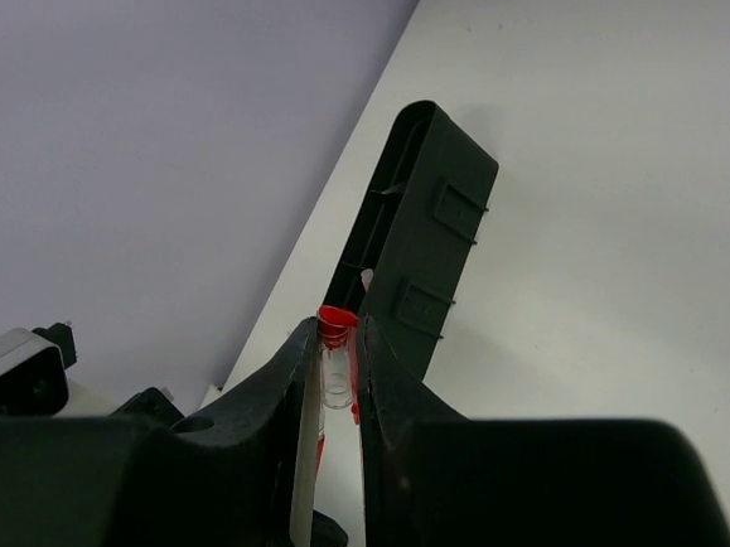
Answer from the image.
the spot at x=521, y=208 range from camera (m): 0.437
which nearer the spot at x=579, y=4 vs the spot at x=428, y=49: spot at x=579, y=4
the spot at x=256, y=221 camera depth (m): 0.680
